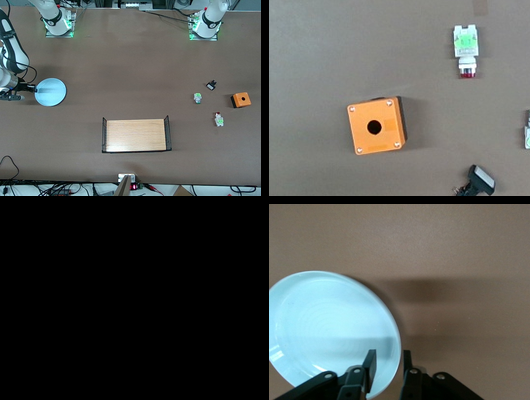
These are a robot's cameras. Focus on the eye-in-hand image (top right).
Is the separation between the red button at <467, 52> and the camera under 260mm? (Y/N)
N
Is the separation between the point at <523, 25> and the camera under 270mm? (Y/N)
N
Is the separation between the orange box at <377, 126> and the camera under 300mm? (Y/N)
N
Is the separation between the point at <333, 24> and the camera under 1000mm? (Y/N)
Y
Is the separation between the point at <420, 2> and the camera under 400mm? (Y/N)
N
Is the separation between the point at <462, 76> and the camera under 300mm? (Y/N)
N
